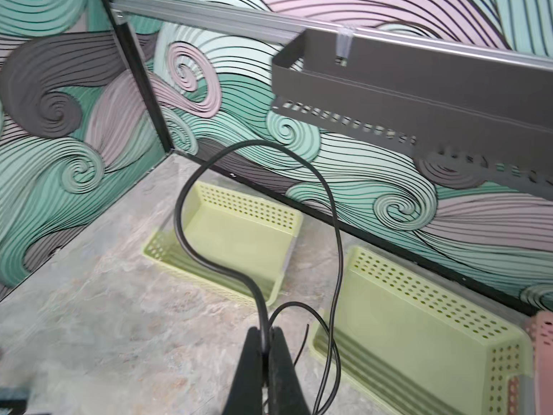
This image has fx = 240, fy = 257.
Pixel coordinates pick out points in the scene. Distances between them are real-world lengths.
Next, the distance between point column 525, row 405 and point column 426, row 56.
46.1 centimeters
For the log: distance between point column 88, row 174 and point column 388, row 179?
75.3 centimeters
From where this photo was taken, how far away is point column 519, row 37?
29.2 centimeters
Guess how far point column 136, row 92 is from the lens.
66.7 centimeters
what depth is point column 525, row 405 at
35.3 centimeters
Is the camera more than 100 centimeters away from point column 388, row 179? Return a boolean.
False
